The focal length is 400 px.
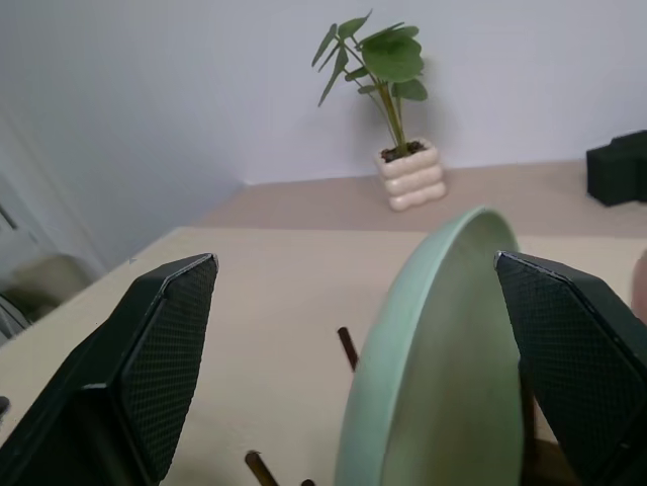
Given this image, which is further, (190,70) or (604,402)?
(190,70)

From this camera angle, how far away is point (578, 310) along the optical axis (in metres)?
0.07

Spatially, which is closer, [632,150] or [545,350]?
[545,350]

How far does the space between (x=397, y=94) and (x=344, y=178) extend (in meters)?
0.24

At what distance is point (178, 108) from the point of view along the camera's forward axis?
2.937 feet

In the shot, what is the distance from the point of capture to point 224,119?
84.7 centimetres

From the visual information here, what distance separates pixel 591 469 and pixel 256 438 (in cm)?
30.4

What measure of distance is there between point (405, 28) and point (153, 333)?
0.59 metres

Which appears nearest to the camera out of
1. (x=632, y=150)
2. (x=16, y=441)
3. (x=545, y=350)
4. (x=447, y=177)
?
(x=16, y=441)

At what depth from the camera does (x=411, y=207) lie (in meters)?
0.59

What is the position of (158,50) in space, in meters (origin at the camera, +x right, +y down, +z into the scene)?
(-0.338, -0.410, 0.833)

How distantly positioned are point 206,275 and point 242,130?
2.621ft

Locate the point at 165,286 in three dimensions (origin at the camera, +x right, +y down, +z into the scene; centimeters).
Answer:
(-2.8, 0.8, 7.3)

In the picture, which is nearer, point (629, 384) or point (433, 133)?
point (629, 384)

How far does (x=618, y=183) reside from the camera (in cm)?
43.1

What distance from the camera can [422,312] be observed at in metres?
0.11

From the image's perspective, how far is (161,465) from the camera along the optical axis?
0.07 m

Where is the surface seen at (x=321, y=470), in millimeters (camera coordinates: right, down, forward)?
(3, 162, 286)

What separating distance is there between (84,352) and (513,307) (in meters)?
0.09

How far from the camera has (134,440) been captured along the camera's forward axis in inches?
2.38

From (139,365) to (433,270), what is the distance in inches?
3.42

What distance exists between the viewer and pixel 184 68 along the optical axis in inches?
32.52

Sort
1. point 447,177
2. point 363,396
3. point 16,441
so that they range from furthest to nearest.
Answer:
1. point 447,177
2. point 363,396
3. point 16,441
